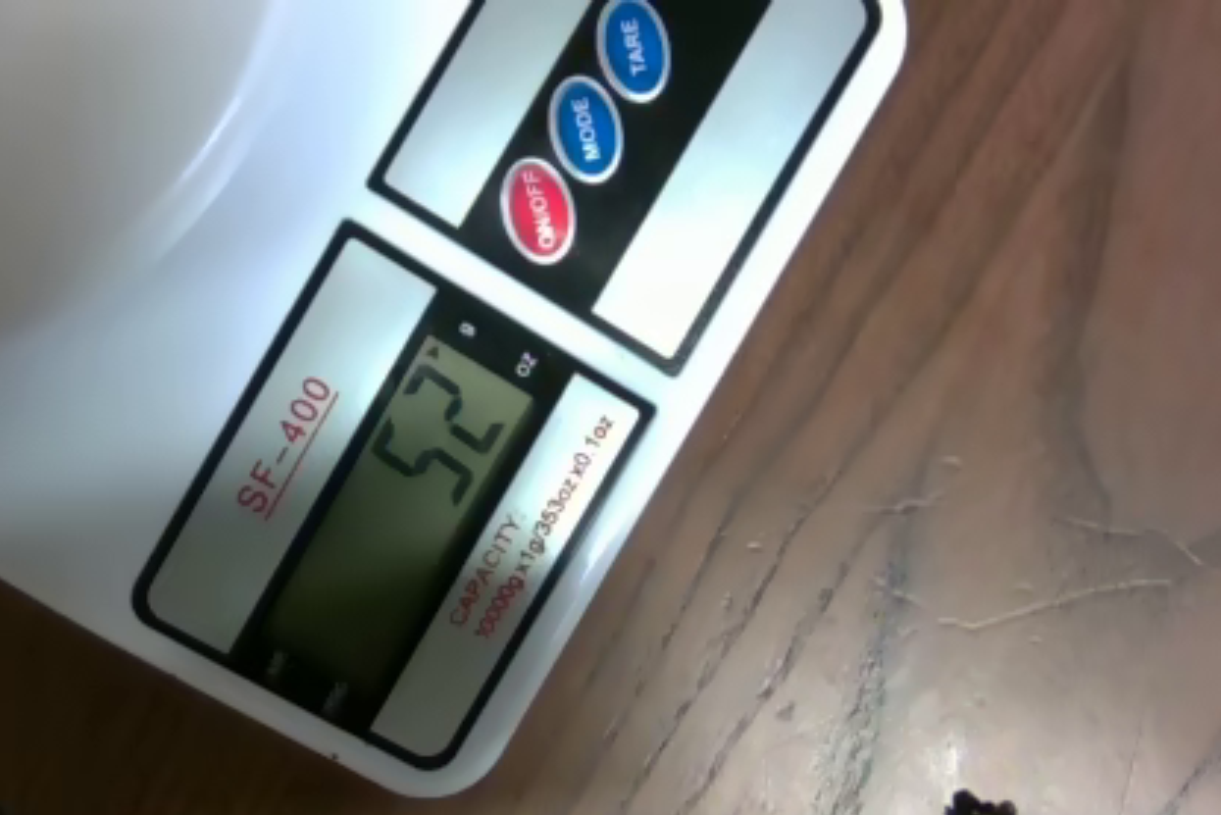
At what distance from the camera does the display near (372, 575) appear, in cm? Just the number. 15
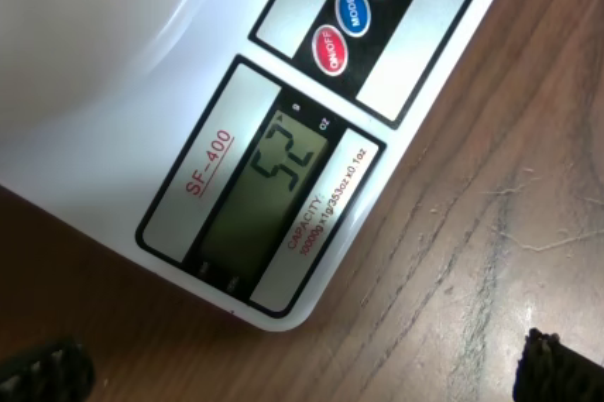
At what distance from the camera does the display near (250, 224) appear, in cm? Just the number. 15
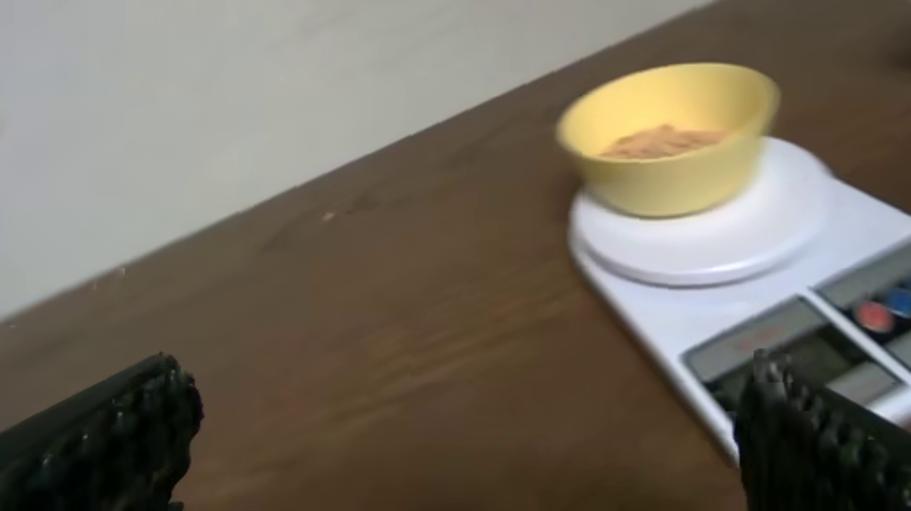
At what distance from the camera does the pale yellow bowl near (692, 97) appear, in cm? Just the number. 37
